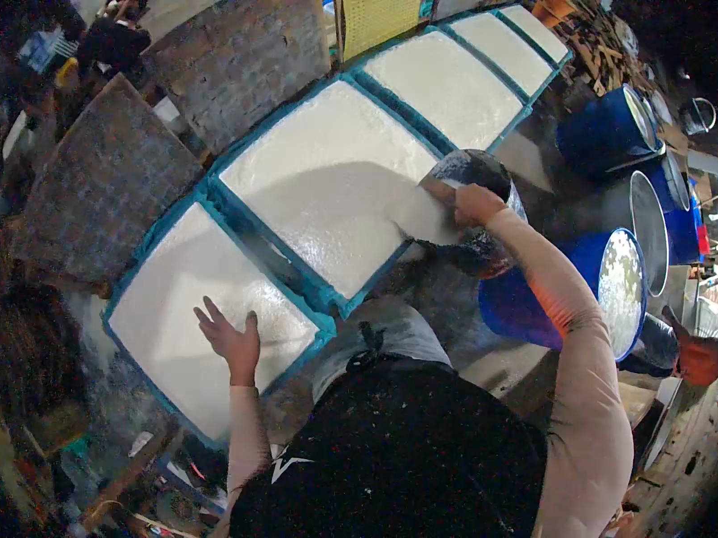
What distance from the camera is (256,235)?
25.36 inches

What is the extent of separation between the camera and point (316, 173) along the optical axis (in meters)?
0.68

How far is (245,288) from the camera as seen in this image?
2.083ft

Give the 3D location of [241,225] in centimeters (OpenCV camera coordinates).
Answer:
(-29.4, -10.9, 63.8)

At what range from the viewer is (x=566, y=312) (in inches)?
11.83

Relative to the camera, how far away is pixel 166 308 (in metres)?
0.60

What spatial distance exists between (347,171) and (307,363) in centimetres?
50.1

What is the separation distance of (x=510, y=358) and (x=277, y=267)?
1513 mm

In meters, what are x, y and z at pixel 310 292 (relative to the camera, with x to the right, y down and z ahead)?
(-0.118, 0.057, 0.664)

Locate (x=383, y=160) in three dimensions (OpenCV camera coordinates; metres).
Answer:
(0.067, -0.297, 0.704)

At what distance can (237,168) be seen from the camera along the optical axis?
0.64 metres

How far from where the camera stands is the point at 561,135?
1699mm

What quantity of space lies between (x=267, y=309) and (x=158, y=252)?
1.130ft

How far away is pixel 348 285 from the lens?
67.2 centimetres

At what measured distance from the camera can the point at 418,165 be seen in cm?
71.4
